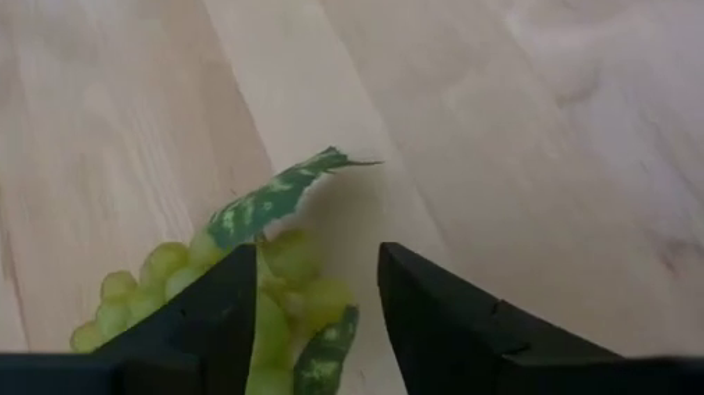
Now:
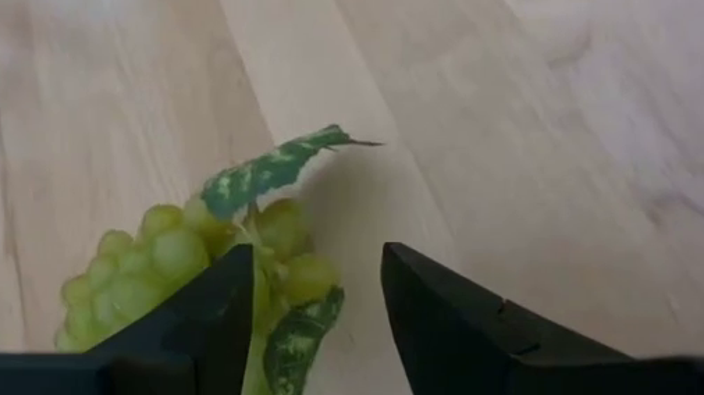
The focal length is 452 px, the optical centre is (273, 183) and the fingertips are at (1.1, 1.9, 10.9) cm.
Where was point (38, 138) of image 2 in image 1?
[28, 153]
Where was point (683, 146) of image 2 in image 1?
[697, 190]
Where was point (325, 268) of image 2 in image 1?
[338, 289]
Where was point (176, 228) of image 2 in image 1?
[184, 267]
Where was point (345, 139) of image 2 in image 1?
[343, 161]
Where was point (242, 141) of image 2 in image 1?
[241, 171]
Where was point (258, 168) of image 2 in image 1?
[259, 200]
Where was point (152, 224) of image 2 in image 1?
[159, 264]
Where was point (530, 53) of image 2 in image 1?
[538, 90]
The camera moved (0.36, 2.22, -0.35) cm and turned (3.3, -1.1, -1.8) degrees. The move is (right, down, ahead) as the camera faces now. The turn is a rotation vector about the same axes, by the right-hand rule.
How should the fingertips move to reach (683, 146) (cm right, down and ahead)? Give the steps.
Same point in image 1: (697, 190)
Lens distortion: small
With the camera's turn undone = (697, 190) rotated by (-3.3, 1.1, 1.8) degrees = (714, 230)
Disparity in y = 230 - 146 = 84 px
Pixels from centre = 230 - 183 = 47 px
Depth = (focal length * move down - pixels from centre * move ahead) / disparity = (452 * 2.22 - 47 * (-0.35)) / 84 = (1003.44 - (-16.45)) / 84 = 1019.89 / 84 = 12.1 cm
Right of the camera = (x - centre x) * depth / focal length = (683 - 273) * 12.1 / 452 = 11.0 cm
Down from the camera = (y - centre y) * depth / focal length = (146 - 183) * 12.1 / 452 = -1.0 cm
From the fingertips = (right, down, depth) - fingertips = (11.0, -1.0, 12.1) - (1.1, 1.9, 10.9) = (9.9, -2.9, 1.2) cm
Is that point where the fingertips would close? no
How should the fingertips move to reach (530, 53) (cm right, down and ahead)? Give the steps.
Same point in image 1: (538, 90)
Lens distortion: small
With the camera's turn undone = (538, 90) rotated by (-3.3, 1.1, 1.8) degrees = (550, 124)
Disparity in y = 124 - 53 = 71 px
Pixels from centre = 124 - 183 = -59 px
Depth = (focal length * move down - pixels from centre * move ahead) / disparity = (452 * 2.22 - (-59) * (-0.35)) / 71 = (1003.44 - 20.65) / 71 = 982.79 / 71 = 13.8 cm
Right of the camera = (x - centre x) * depth / focal length = (530 - 273) * 13.8 / 452 = 7.8 cm
Down from the camera = (y - centre y) * depth / focal length = (53 - 183) * 13.8 / 452 = -4.0 cm
From the fingertips = (right, down, depth) - fingertips = (7.8, -4.0, 13.8) - (1.1, 1.9, 10.9) = (6.7, -5.9, 2.9) cm
Is that point where the fingertips would close? no
